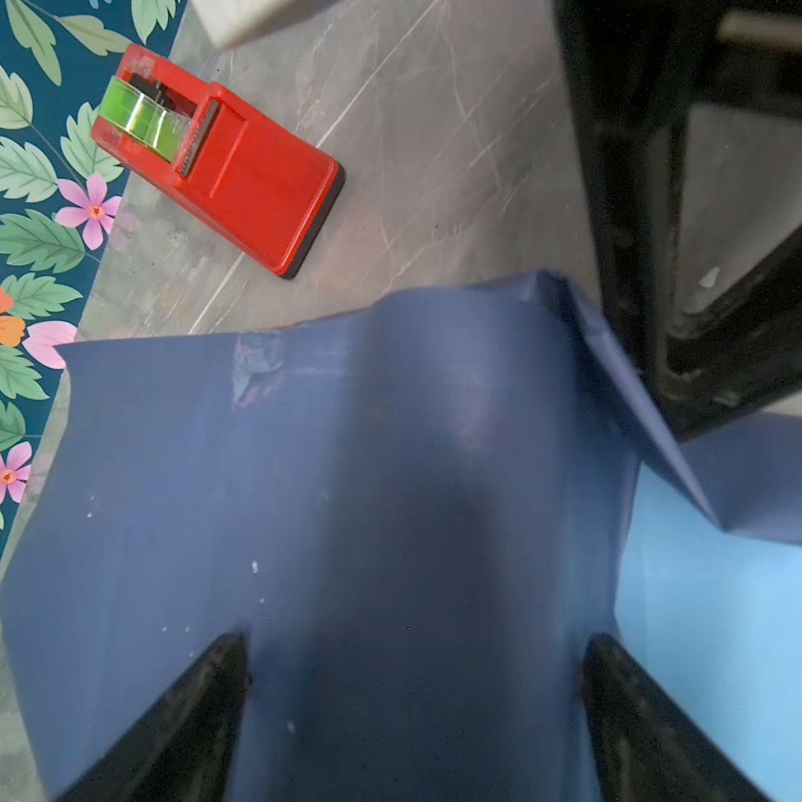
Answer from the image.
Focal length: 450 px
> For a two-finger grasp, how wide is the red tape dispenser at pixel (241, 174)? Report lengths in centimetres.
I'd put it at 5.0 cm.
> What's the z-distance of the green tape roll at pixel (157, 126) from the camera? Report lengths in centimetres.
22.6 cm or so.
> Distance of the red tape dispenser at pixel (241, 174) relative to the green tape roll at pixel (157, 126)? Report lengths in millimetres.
They're about 69 mm apart.
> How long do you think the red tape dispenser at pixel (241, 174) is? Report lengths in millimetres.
Looks like 126 mm.
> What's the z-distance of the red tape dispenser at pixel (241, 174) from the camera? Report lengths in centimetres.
The camera is 20.0 cm from the red tape dispenser at pixel (241, 174).
